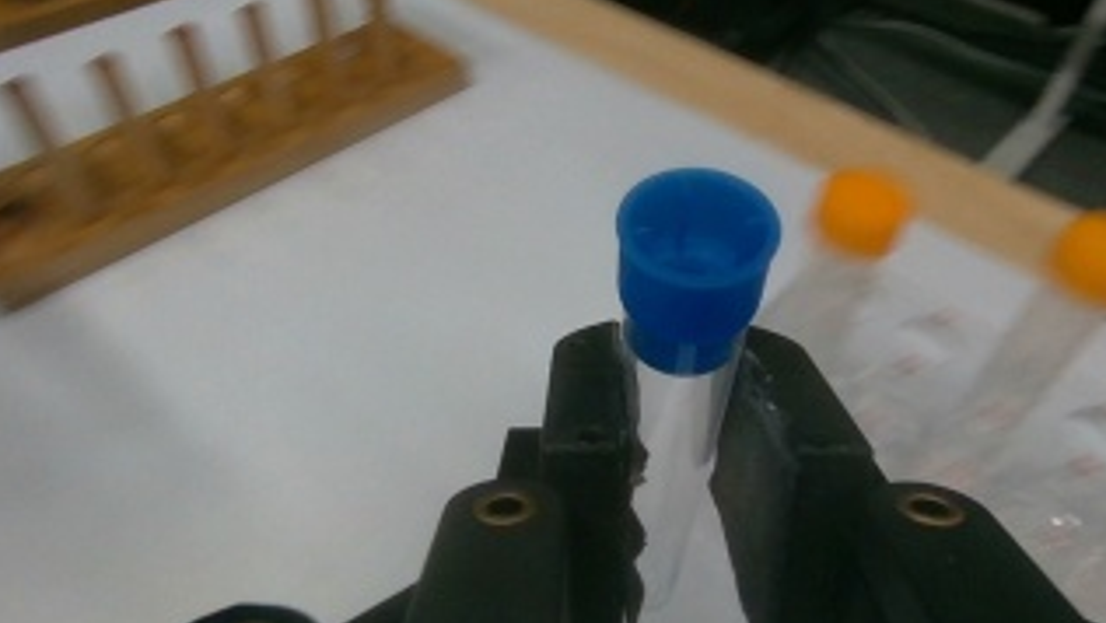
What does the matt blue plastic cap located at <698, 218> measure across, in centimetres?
1.2 centimetres
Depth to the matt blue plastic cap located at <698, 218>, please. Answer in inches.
2.7 inches
